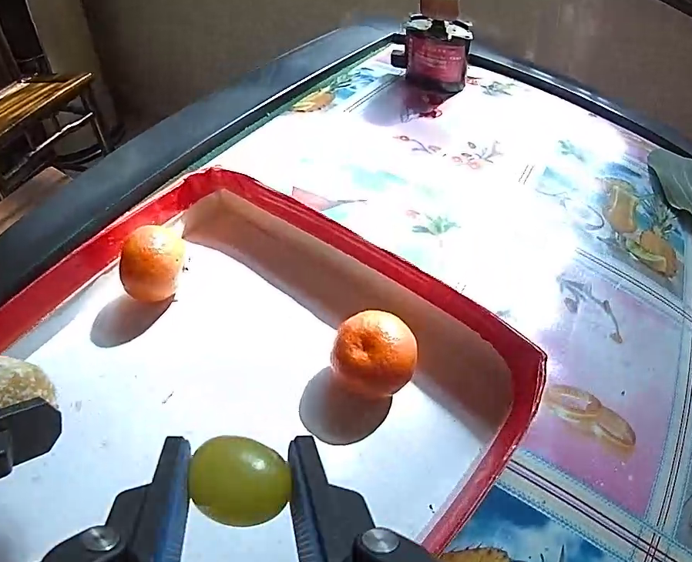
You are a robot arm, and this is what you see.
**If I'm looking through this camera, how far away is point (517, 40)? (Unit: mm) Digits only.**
986

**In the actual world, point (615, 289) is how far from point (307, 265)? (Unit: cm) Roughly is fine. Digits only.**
18

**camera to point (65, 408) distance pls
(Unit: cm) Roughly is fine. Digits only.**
18

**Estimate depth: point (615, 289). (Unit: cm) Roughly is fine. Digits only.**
25

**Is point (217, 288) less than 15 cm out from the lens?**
no

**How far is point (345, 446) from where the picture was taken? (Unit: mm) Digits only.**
180

